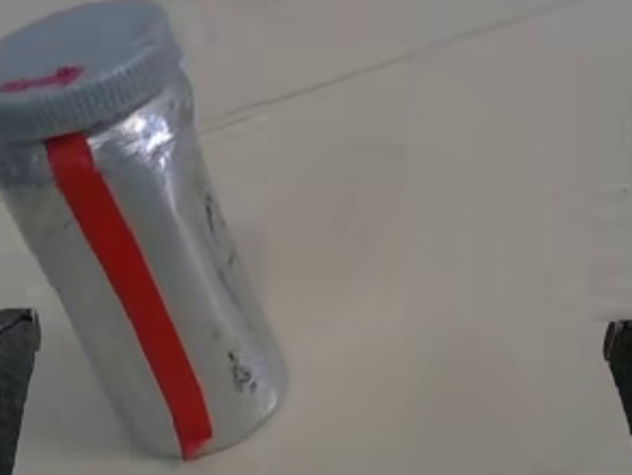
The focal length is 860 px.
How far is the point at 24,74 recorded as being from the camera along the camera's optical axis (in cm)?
17.8

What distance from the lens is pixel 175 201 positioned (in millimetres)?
185

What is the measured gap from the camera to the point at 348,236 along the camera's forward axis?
277mm

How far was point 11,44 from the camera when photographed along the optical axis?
0.637 feet

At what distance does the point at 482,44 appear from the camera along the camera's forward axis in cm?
37.1

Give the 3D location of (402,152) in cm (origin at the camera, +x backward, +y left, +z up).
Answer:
(-31.4, -3.1, 3.1)

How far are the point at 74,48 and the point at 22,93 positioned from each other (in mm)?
19

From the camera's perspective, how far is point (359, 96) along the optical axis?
359mm

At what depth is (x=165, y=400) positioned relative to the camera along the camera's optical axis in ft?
0.664

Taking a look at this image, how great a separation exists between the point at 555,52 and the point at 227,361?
0.213 m

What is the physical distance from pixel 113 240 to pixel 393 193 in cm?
13.1

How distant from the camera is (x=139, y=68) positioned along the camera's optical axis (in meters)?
0.174

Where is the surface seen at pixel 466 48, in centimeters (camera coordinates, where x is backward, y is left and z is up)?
(-37.2, -6.4, 8.0)

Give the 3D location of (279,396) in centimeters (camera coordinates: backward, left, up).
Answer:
(-21.9, 1.0, -4.1)

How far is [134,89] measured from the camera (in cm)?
17.4
